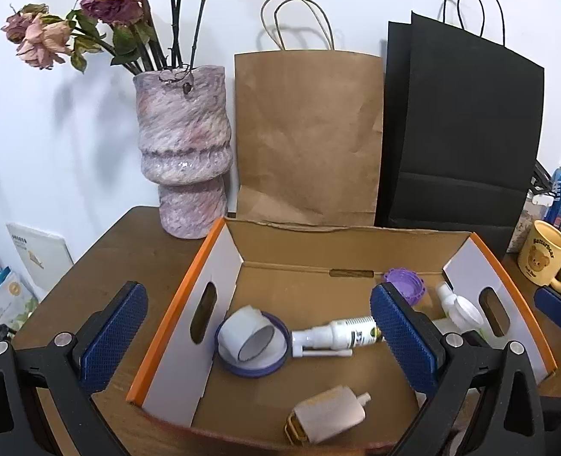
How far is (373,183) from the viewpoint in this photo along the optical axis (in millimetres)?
337

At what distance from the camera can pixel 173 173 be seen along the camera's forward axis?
295mm

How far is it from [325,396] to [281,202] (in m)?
0.268

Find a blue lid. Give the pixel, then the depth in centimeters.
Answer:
(272, 364), 20.2 centimeters

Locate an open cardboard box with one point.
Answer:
(195, 297)

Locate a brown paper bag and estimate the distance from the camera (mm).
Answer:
[307,135], 321 mm

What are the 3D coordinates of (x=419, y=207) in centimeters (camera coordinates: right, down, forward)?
(18.0, -2.2, 30.8)

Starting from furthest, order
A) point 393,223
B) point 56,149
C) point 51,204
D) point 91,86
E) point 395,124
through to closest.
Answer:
point 51,204 > point 56,149 > point 91,86 > point 393,223 > point 395,124

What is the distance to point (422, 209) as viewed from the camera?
1.010ft

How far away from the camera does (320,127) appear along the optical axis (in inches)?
12.37

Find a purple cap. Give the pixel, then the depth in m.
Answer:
[405, 282], 0.275 m

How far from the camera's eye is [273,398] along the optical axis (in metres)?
0.184

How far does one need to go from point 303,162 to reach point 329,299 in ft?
0.574

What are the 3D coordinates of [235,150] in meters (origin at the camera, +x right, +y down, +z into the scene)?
(-0.065, -0.113, 0.374)

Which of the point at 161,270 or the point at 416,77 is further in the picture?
the point at 161,270

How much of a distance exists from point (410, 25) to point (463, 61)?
7.9 cm

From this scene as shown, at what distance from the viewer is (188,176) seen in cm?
30.1

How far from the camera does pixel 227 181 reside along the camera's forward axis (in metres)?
0.394

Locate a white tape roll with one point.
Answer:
[244, 333]

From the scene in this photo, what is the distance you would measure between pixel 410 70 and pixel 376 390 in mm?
321

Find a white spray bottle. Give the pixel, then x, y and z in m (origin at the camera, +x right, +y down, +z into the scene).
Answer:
(339, 334), at (0.052, 0.093, 0.215)

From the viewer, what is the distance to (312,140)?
0.322m
